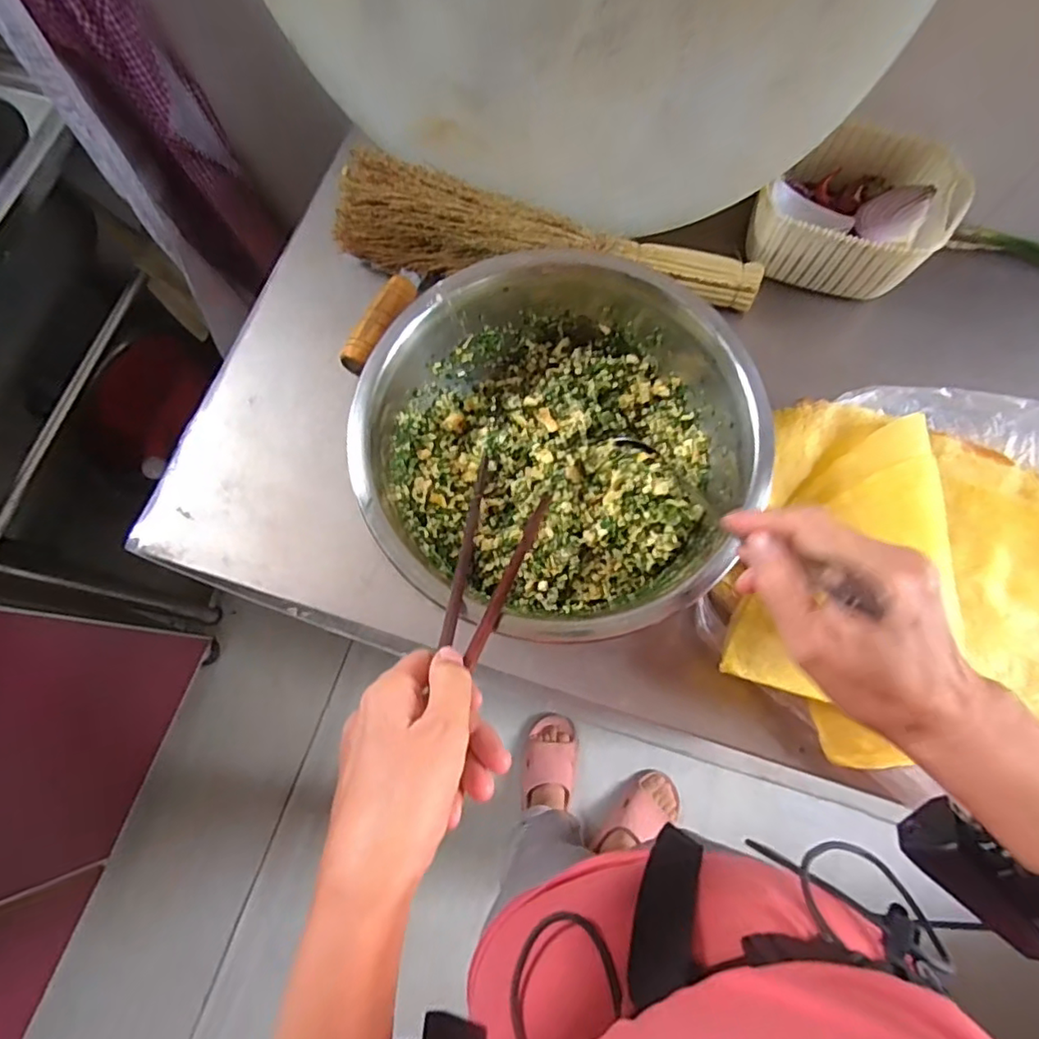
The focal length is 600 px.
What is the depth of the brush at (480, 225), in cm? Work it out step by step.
Edges: (340, 188), (749, 311)
Actual span parallel to the image plane ≈ 37.1 cm
Span in the image = √((749 - 340)² + (311 - 188)²) = 427 px
Depth = focal length × actual span / span in the image = 600 × 37.1 / 427 = 52.1 cm
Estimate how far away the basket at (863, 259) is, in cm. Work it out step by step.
Edges: (772, 280), (938, 145)
Actual span parallel to the image plane ≈ 18.7 cm
Span in the image = √((938 - 772)² + (280 - 145)²) = 214 px
Depth = focal length × actual span / span in the image = 600 × 18.7 / 214 = 52.4 cm
